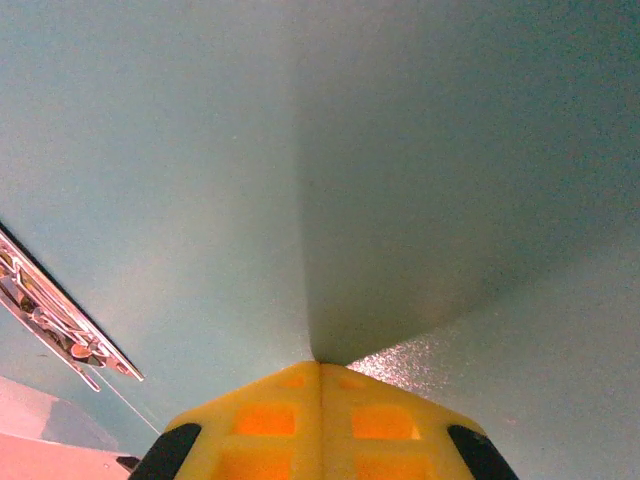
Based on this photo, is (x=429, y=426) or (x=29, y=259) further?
(x=29, y=259)

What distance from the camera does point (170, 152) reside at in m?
0.067

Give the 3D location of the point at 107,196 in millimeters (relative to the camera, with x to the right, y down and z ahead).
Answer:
(-45, -9, 84)

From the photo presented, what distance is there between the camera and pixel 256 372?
114 mm

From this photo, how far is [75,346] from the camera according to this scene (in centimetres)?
16.1

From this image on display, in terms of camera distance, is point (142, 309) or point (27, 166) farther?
point (142, 309)

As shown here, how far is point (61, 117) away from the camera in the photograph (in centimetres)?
7.5

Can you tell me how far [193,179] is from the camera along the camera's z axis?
69mm

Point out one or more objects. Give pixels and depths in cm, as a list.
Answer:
- folder (201, 150): 6.3 cm

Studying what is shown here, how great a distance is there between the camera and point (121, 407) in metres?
0.217

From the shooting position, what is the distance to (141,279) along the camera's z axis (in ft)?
0.339

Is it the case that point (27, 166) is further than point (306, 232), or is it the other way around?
point (27, 166)

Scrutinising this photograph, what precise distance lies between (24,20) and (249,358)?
87 millimetres

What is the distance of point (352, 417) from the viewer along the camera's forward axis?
0.225ft

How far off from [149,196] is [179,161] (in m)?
0.014

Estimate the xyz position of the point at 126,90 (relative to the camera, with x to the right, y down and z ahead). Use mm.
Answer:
(-31, -24, 62)

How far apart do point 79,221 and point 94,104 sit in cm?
4.0

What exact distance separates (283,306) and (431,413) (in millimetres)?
35
